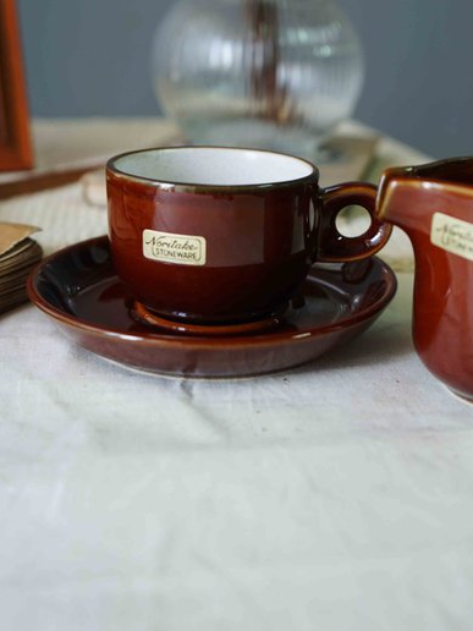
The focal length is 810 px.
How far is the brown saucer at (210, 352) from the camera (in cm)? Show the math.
Edge pixels: (26, 285), (382, 313)
Physical size ≈ 18.1 cm
Size in pixels = √((382 - 26)² + (313 - 285)²) = 357 px
Depth = focal length · physical size / size in pixels = 810 · 18.1 / 357 = 41.1 cm
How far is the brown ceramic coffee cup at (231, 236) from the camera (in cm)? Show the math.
Edge pixels: (107, 230), (392, 230)
Physical size ≈ 13.7 cm
Size in pixels = 392 - 107 = 285 px
Depth = focal length · physical size / size in pixels = 810 · 13.7 / 285 = 38.9 cm
